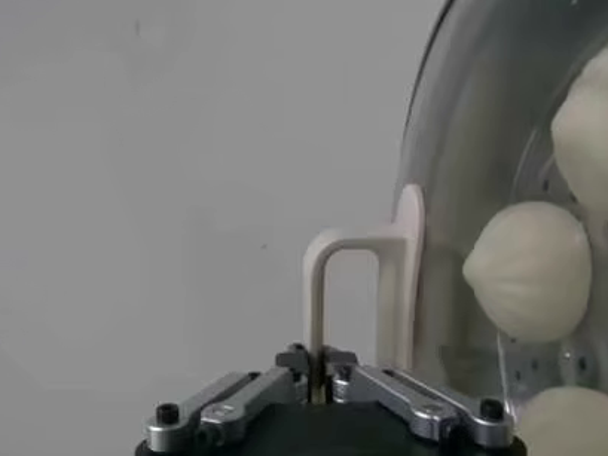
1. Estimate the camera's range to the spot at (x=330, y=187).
Somewhere near 0.535 metres.
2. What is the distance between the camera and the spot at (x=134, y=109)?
The camera is 0.500 metres from the spot at (x=134, y=109).
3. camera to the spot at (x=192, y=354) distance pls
It's 0.566 metres away.
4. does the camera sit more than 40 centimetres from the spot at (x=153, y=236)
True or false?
True
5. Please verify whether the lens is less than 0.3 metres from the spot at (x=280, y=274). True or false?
False
